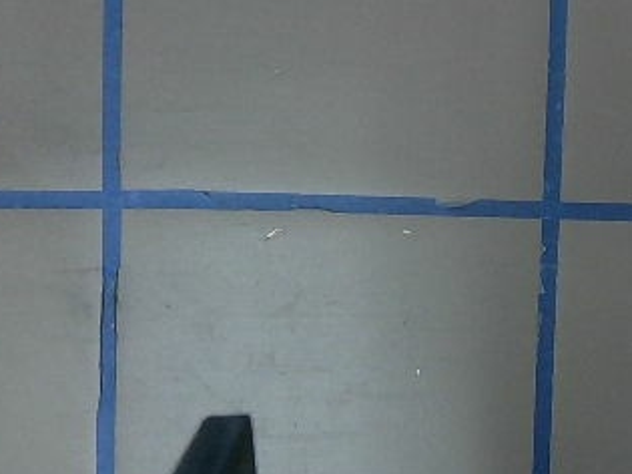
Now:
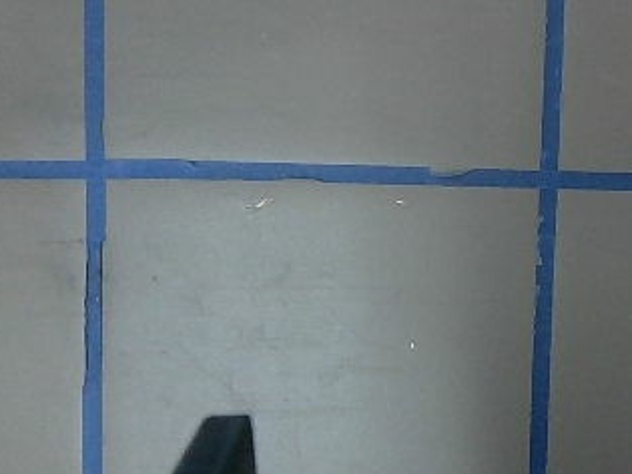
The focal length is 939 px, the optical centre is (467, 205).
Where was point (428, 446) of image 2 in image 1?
[433, 471]
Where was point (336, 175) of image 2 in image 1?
[344, 206]
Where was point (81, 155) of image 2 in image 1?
[98, 186]
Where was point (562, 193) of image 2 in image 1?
[564, 224]
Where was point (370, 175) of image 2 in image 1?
[378, 206]
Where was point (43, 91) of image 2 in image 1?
[62, 124]
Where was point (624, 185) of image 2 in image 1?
[625, 216]
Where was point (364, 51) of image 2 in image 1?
[372, 86]
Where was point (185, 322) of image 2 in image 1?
[197, 348]
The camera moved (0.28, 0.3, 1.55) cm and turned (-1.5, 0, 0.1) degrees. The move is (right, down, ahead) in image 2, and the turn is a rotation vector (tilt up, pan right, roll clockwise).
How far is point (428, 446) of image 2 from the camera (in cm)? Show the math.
Same point in image 1: (433, 471)
Lens distortion: small
Corrected for the turn = (433, 471) rotated by (1.5, 0, -0.1) degrees = (434, 445)
Parallax in x = 434 − 428 = 6 px, too small to triangulate
Depth by eye ≈ 51.2 cm
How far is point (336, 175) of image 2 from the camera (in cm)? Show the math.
Same point in image 1: (344, 206)
Lens distortion: small
Corrected for the turn = (344, 206) rotated by (1.5, 0, -0.1) degrees = (344, 182)
Parallax in x = 344 − 336 = 8 px, too small to triangulate
Depth by eye ≈ 50.0 cm
